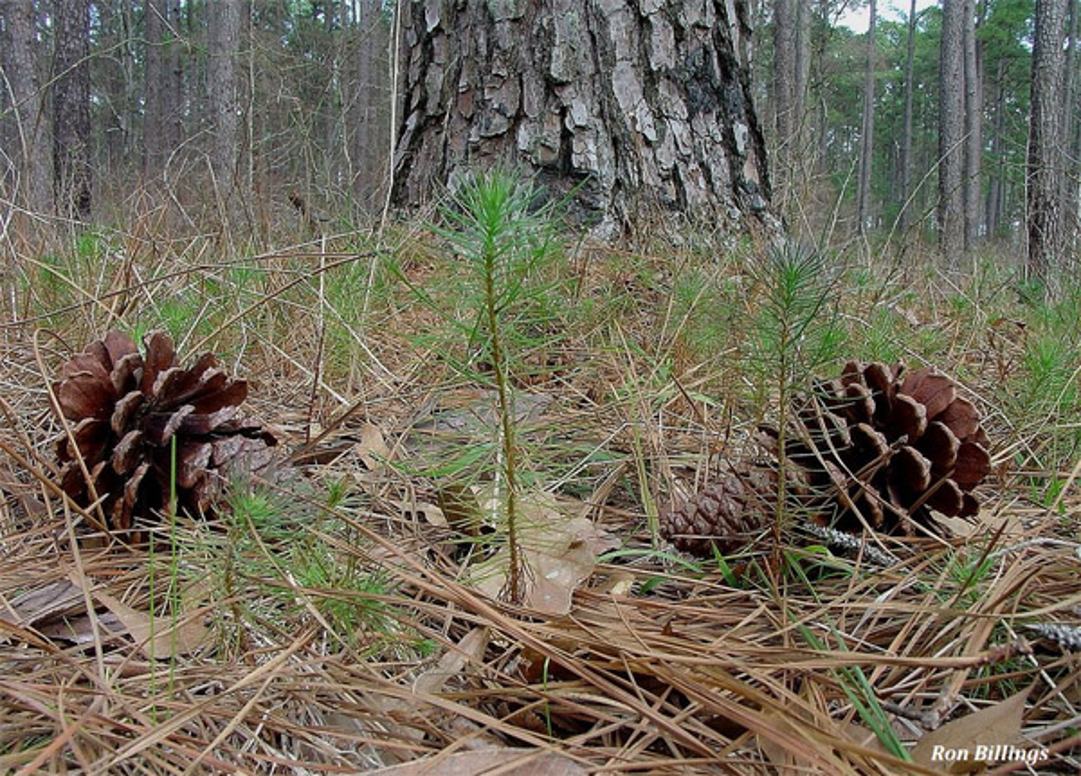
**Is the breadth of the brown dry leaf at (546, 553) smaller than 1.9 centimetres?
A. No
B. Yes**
A

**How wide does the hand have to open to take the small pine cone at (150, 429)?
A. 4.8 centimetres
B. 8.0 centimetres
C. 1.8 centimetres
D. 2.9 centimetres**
B

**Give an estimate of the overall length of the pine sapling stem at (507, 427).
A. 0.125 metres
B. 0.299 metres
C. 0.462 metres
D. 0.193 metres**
A

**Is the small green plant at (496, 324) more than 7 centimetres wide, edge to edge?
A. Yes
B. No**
B

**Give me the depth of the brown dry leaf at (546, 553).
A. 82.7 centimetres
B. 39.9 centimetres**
B

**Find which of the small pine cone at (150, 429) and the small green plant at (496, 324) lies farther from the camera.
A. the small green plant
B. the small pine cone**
B

